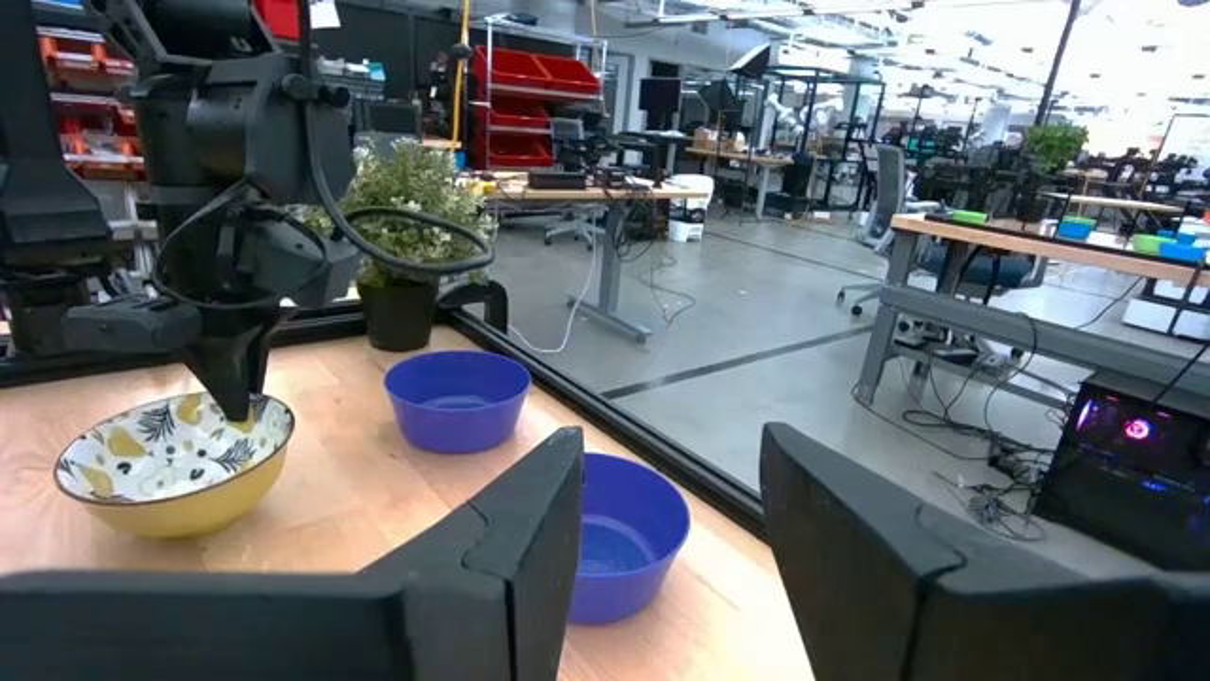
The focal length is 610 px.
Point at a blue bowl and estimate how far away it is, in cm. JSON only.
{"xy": [456, 388], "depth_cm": 56.2}
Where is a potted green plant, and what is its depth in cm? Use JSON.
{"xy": [405, 178], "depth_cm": 58.6}
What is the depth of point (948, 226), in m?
2.31
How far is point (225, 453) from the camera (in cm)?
42.7
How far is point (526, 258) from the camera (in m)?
4.64
